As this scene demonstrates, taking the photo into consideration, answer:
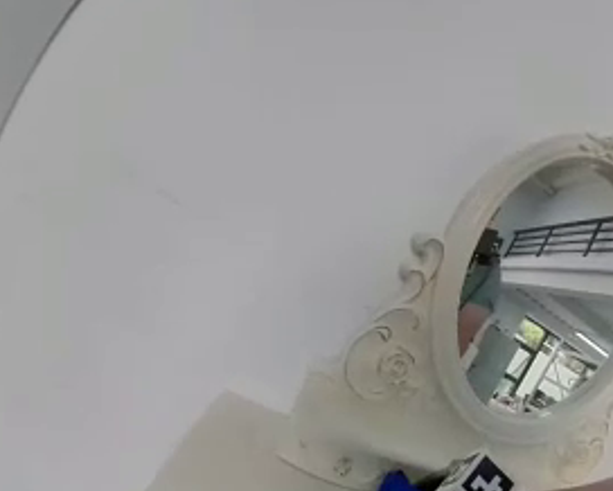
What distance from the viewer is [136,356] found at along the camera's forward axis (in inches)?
25.04

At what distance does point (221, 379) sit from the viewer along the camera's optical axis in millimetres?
619

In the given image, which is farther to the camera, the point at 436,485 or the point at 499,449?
the point at 499,449

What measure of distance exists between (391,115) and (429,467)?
1.966ft

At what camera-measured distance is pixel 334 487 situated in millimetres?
431

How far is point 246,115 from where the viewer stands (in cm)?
63.2

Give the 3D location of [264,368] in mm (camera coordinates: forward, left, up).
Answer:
(612, 83, -215)

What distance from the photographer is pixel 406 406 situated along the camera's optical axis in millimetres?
544

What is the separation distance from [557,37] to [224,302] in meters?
0.84

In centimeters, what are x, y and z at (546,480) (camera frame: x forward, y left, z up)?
(49.5, -49.9, -51.4)

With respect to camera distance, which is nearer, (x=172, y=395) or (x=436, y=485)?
(x=436, y=485)

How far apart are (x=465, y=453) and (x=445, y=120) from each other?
0.65 metres

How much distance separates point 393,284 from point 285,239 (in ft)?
0.67

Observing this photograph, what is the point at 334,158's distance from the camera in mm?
613

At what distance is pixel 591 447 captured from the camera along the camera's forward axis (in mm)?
480

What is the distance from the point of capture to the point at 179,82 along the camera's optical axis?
0.65m

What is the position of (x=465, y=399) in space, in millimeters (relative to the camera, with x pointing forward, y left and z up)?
(524, -276, -277)

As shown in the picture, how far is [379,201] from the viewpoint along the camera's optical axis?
602 mm

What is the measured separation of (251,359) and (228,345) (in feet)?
0.15

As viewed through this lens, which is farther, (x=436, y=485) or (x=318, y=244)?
(x=318, y=244)

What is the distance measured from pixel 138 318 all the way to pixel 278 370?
27.3 cm
